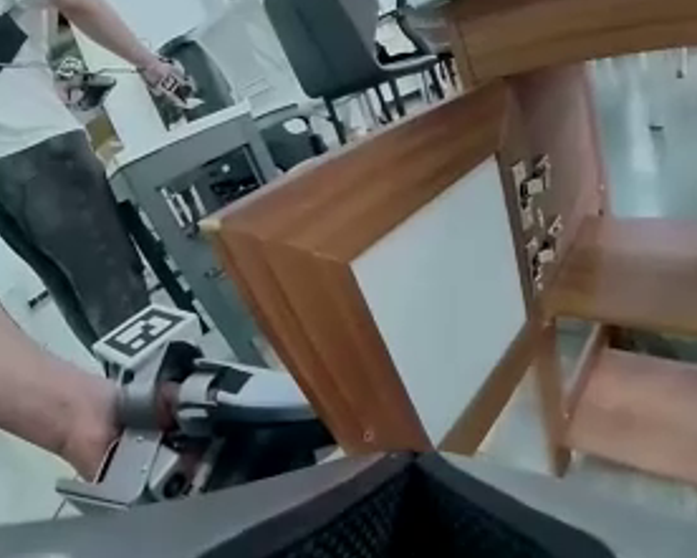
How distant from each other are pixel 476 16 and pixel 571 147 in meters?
0.270

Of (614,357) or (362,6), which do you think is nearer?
(614,357)

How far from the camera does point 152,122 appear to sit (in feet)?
6.924

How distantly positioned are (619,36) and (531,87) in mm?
155

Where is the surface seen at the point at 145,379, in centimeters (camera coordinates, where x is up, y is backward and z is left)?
(-6.7, -24.4, 13.7)

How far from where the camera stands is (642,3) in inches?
6.25

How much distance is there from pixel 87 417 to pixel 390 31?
1.799 m

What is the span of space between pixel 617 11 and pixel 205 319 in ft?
5.543

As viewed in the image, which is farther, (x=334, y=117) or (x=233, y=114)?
(x=334, y=117)

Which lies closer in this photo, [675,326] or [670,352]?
[675,326]

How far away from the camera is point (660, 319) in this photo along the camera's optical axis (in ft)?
0.939

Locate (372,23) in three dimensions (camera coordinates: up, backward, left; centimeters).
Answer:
(79.9, -106.2, -5.3)

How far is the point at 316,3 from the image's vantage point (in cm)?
102.9

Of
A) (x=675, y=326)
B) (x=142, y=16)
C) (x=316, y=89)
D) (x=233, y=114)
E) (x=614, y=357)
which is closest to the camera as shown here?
(x=675, y=326)

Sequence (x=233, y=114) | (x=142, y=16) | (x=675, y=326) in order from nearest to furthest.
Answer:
(x=675, y=326) < (x=233, y=114) < (x=142, y=16)

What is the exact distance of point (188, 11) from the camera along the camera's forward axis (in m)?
2.609

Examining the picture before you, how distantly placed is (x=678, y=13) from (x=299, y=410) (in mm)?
341

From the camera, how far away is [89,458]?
23.3 cm

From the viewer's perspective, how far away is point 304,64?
1.230m

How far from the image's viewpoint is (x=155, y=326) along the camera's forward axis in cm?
30.1

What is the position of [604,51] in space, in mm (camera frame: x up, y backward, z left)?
(154, -195, -166)

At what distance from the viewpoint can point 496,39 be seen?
9.57 inches

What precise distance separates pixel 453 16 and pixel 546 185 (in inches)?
8.25
